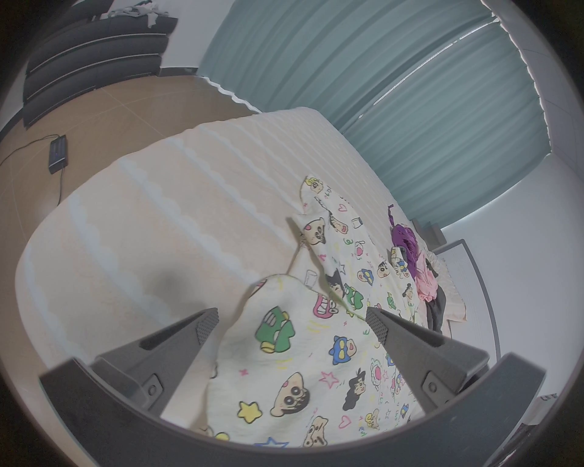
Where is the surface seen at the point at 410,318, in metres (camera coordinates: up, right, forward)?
(-0.252, 0.353, 0.361)

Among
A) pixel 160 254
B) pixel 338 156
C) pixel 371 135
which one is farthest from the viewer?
pixel 371 135

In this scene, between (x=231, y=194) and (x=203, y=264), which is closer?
(x=203, y=264)

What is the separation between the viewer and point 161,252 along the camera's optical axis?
11.5cm

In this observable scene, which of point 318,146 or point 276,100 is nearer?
point 318,146

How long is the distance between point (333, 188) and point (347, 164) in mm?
325

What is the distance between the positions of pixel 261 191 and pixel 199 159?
0.103 m

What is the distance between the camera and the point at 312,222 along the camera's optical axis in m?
0.219

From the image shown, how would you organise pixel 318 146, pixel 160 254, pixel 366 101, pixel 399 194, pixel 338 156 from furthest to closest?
pixel 399 194
pixel 366 101
pixel 338 156
pixel 318 146
pixel 160 254

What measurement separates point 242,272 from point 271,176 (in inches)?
7.00

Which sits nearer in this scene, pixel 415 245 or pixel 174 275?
pixel 174 275

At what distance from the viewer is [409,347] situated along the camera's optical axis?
0.156ft

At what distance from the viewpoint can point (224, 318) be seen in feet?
0.408

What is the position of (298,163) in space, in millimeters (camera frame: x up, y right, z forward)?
(164, 16, 352)

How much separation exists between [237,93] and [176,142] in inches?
67.26

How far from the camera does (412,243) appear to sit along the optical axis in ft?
1.808

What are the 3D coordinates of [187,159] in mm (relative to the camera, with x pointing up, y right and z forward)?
(98, -138, 174)

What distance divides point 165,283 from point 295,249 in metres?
0.160

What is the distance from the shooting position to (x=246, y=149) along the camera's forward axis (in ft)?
0.860

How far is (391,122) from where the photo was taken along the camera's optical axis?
1042 mm

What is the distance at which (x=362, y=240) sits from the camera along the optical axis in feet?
1.149

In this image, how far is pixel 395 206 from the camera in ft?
3.406

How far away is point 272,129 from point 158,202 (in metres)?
0.344
